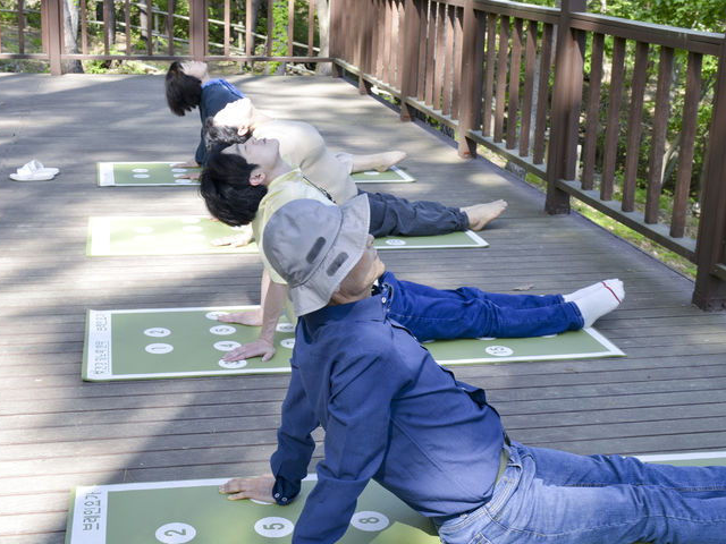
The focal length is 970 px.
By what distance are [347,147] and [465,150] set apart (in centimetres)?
81

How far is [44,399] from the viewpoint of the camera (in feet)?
9.33

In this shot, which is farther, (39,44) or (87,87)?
(39,44)

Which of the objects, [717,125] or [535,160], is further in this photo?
[535,160]

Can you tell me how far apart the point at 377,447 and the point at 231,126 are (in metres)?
2.18

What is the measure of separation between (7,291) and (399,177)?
2.68 metres

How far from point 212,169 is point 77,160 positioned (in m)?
3.55

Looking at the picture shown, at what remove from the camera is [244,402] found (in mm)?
2874

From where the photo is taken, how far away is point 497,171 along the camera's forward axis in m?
6.05

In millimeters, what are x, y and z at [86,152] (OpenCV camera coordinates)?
(-1750, -758, 6134)

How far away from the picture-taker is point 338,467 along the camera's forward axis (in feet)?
5.89

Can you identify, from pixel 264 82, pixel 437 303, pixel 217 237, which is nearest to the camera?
pixel 437 303

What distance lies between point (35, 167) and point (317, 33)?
19.1 m

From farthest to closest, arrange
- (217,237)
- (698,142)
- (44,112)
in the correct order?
(698,142) → (44,112) → (217,237)

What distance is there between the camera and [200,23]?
8957 mm

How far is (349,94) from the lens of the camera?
876 centimetres

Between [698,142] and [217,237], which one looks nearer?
[217,237]

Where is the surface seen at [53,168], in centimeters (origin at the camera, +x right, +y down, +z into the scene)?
(-180, -60, 563)

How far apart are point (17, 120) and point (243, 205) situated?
4.87 metres

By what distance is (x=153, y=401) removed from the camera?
9.37ft

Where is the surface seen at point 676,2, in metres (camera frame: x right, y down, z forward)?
(4.92, -4.22, 15.25)

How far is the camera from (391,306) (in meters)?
3.17

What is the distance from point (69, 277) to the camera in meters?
3.92
